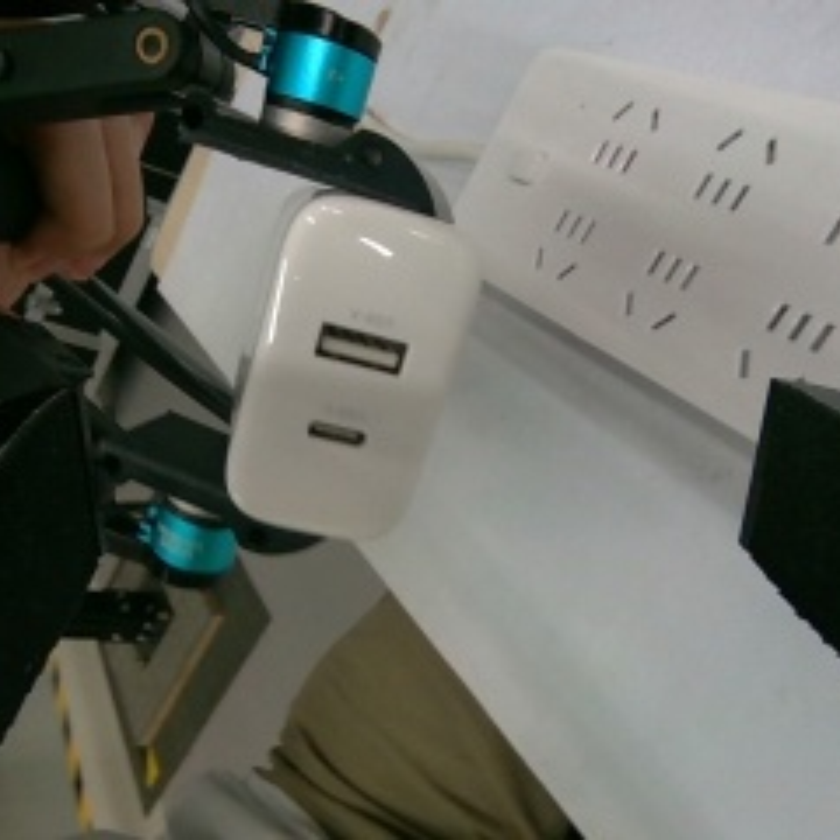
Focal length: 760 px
If the picture loses rows of pixels from its bottom, does the white power strip near (757, 236) outlast the white charger near (348, 369)?
A: yes
B: no
Answer: A
To make the white charger near (348, 369)'s bounding box enclose the white power strip near (757, 236) as well, do you extend it on the right or left side?
A: right
B: left
Answer: A
Spin the picture half a turn in its own plane. Which side of the white power strip near (757, 236) is the white charger near (348, 369) on then, left or right?
A: left
B: right
Answer: B
With fake shallow focus locked on the nearest part of the scene, which of the white power strip near (757, 236) or the white charger near (348, 369) would look crisper?
A: the white power strip
B: the white charger
Answer: B
Suppose we store range-from-camera for the white charger near (348, 369) and the white power strip near (757, 236). Which gets the maximum of the two ranges, the white power strip near (757, 236) or the white charger near (348, 369)?
A: the white power strip
B: the white charger
Answer: A
